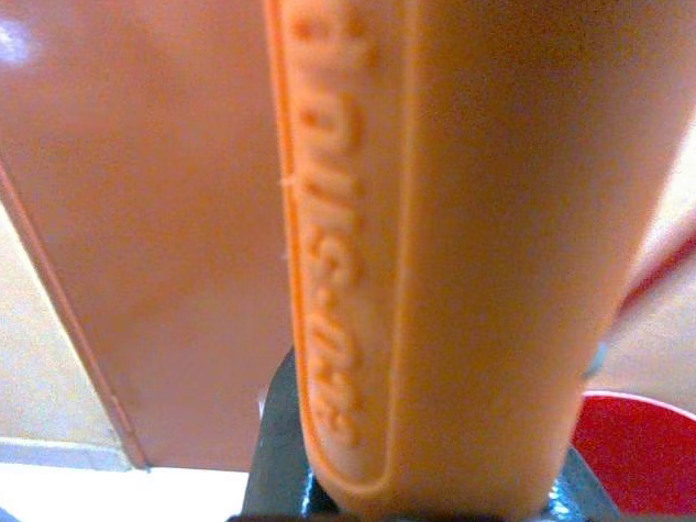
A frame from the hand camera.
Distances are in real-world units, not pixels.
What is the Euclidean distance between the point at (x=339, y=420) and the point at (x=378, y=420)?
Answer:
0.007 m
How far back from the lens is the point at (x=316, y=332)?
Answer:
0.067 m
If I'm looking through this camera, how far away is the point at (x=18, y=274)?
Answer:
0.827 m
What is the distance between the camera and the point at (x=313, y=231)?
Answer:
0.061 m
